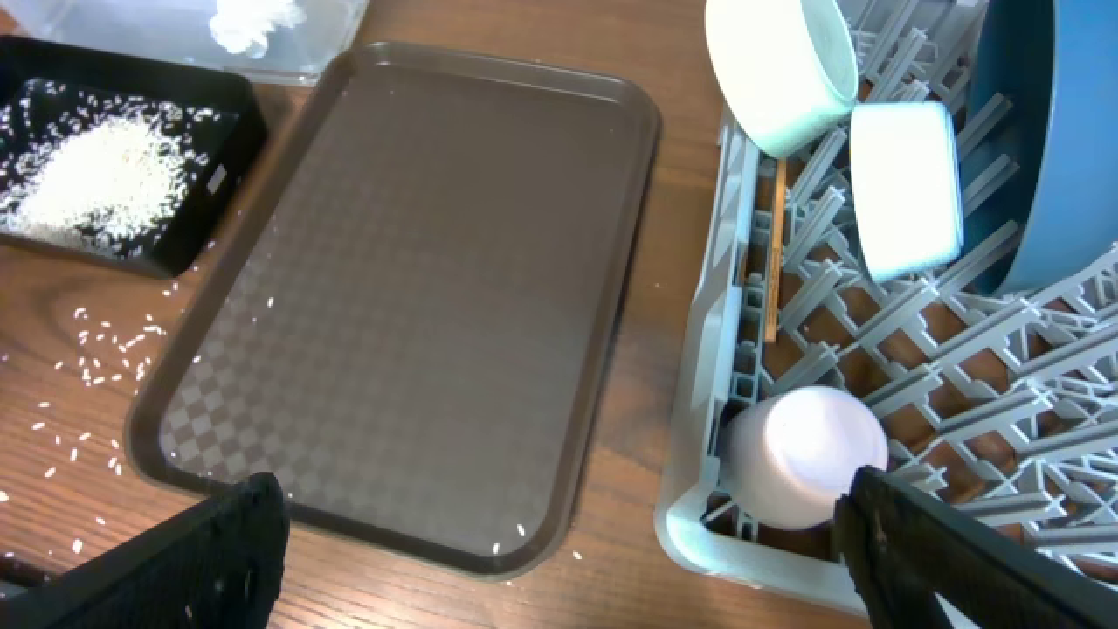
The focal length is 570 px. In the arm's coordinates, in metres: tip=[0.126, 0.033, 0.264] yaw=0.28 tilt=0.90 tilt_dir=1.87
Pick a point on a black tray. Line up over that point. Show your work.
Black tray: pixel (397, 329)
Where the gripper would land: (568, 576)
Gap right in the picture ≈ -0.122 m
Gap up in the picture ≈ 0.160 m
Picture right, in the arm's axes = (cos(yaw), sin(yaw)) = (cos(0.28), sin(0.28)) = (0.961, 0.276)
Picture up, in the arm's axes = (-sin(yaw), cos(yaw)) = (-0.276, 0.961)
Move = gap right · picture right + gap up · picture up = -0.122 · (0.961, 0.276) + 0.160 · (-0.276, 0.961) = (-0.161, 0.120) m
Goal = tip + move = (0.126, 0.033) + (-0.161, 0.120) = (-0.035, 0.153) m
Distance to move = √((-0.161)² + 0.120²) = 0.201 m
Already lined up (within 0.02 m)? 0.201 ≥ 0.02, so no
